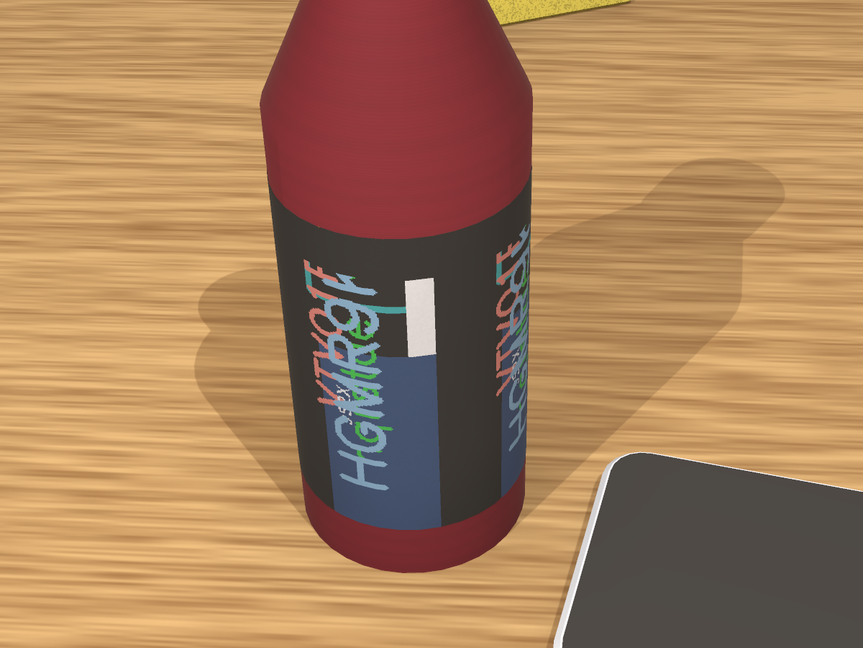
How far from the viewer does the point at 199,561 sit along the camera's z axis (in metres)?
0.356

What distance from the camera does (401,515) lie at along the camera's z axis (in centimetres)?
33.9

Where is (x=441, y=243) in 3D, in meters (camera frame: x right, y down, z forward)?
(0.002, -0.016, 0.292)

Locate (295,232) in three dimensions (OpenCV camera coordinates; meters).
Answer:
(-0.028, -0.019, 0.300)

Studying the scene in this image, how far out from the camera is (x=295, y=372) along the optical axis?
332 mm

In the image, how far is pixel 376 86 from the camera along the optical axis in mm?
276

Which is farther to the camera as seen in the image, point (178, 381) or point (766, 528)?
point (178, 381)

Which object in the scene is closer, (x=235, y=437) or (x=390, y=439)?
(x=390, y=439)

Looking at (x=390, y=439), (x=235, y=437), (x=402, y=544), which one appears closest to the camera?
(x=390, y=439)

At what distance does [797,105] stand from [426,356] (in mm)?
259

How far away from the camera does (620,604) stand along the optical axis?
331mm

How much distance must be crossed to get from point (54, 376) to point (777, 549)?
7.99 inches

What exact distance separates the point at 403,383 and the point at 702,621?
8.7 cm

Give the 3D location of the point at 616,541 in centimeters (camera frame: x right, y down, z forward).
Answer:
(4.4, 5.2, 34.6)

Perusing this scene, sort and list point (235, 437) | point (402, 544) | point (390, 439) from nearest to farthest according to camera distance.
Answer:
point (390, 439), point (402, 544), point (235, 437)

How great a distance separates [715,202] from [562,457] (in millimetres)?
130

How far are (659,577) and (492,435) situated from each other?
0.167 feet

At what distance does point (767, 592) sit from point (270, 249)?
0.643 feet

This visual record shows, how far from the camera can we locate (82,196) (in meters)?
0.483

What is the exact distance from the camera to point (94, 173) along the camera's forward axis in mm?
493

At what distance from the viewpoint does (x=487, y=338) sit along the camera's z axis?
31.4 centimetres

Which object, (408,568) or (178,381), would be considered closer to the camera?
(408,568)

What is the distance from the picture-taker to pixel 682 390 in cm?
40.0
